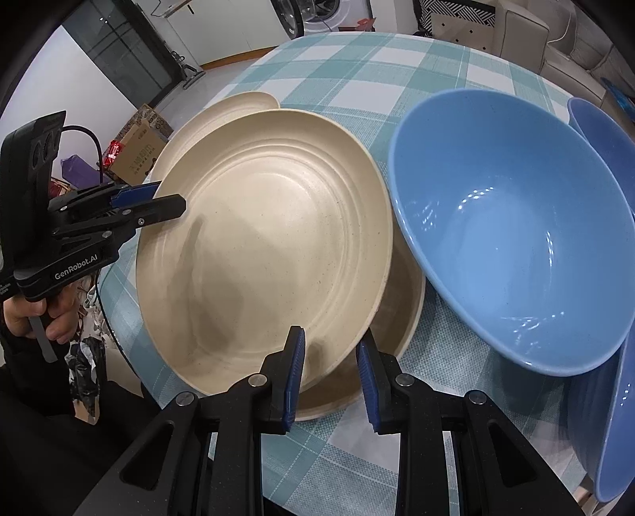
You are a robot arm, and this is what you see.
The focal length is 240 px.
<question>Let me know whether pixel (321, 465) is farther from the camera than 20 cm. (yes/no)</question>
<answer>no</answer>
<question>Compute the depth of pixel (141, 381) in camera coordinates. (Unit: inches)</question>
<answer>approximately 7.4 in</answer>
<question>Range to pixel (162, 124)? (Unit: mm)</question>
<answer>approximately 1071 mm</answer>
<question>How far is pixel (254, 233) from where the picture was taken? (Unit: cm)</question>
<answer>approximately 15.8 cm</answer>
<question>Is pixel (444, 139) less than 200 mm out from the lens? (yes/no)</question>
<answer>yes</answer>
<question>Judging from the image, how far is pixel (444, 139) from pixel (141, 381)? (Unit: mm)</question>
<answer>approximately 349 mm</answer>
